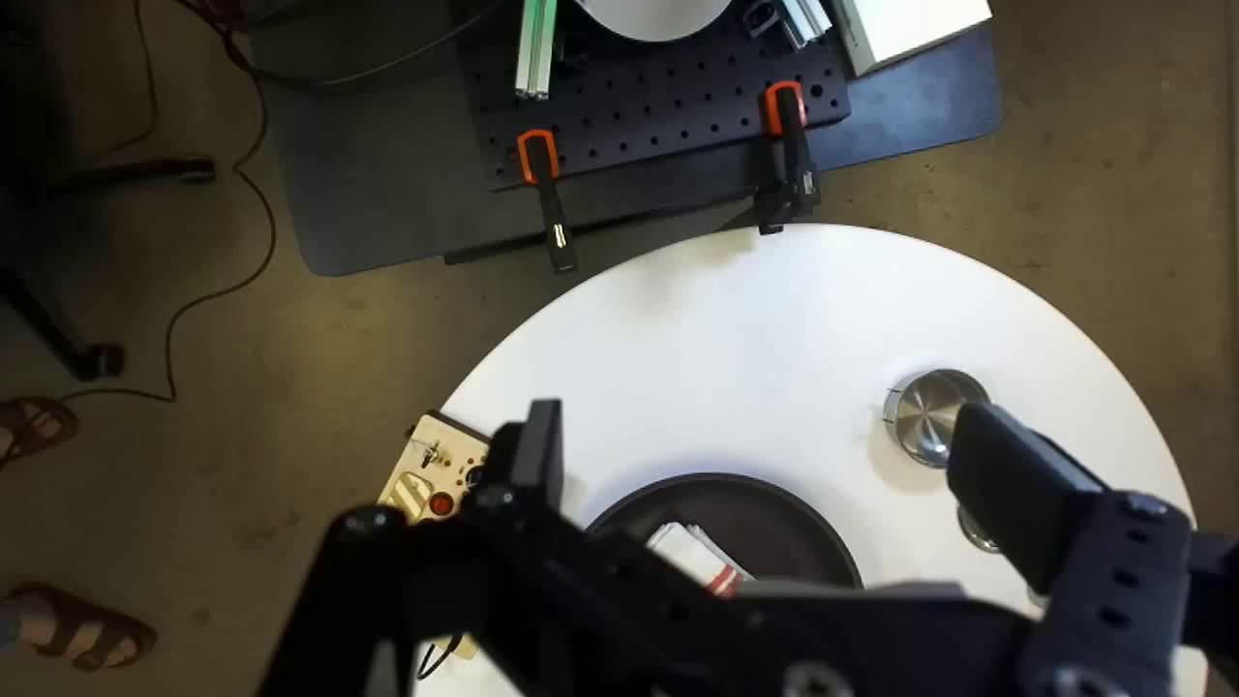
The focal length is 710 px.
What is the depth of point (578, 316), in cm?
70.9
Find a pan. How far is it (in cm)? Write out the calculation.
Position in the image: (786, 529)
Edge pixels: (631, 492), (850, 554)
Size in pixels = sqrt((850 - 631)^2 + (554 - 492)^2) = 228 px
Real size ≈ 22.0 cm
Depth = focal length * real size / size in pixels = 710 * 22.0 / 228 = 68.5 cm
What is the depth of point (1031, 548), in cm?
12.9
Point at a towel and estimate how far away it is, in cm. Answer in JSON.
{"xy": [693, 552], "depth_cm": 69.8}
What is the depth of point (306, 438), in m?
1.624
